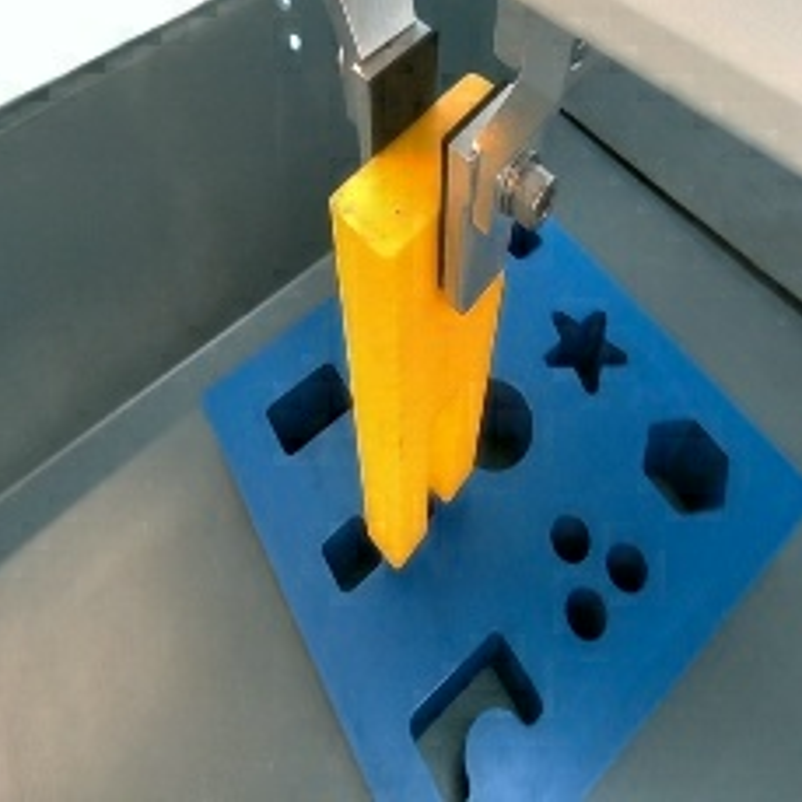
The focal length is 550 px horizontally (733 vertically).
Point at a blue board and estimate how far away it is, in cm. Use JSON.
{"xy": [618, 509], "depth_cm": 26.3}
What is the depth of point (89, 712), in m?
0.280
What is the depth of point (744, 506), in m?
0.260
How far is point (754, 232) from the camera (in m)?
0.382
